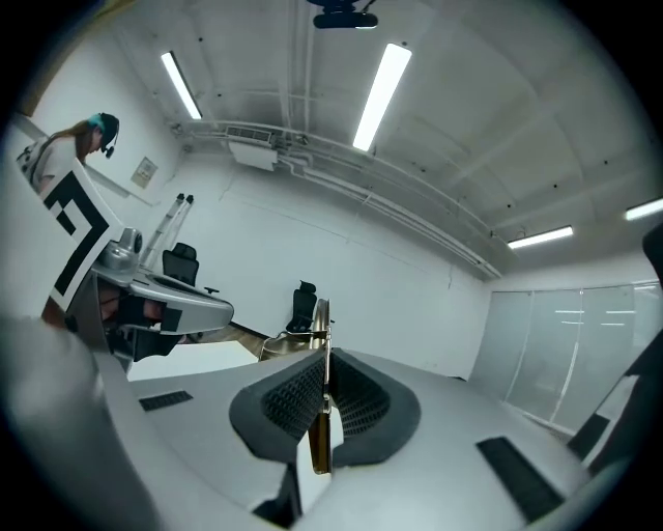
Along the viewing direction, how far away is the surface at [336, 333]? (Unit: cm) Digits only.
247.9
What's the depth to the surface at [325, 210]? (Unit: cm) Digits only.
264.6
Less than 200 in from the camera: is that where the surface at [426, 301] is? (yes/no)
Yes.
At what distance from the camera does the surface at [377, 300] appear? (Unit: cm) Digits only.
262.3
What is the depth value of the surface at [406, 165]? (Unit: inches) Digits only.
93.3
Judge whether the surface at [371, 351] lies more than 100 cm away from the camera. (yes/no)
Yes.
